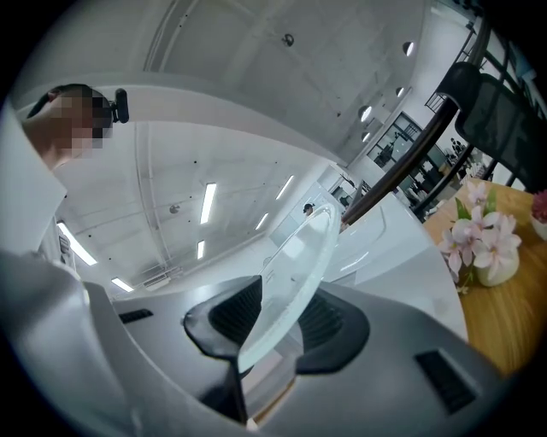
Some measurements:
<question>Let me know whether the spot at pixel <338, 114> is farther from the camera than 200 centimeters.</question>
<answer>Yep</answer>
